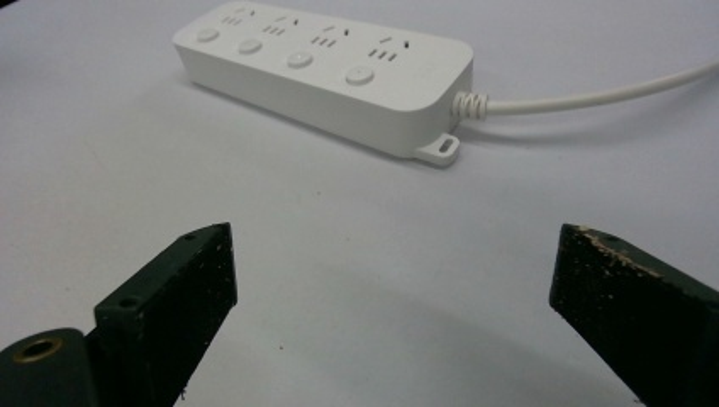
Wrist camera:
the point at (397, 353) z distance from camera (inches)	5
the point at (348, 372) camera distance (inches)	5
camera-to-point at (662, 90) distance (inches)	7
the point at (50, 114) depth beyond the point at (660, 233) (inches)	5
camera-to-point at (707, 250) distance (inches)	6
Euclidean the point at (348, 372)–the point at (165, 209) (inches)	5
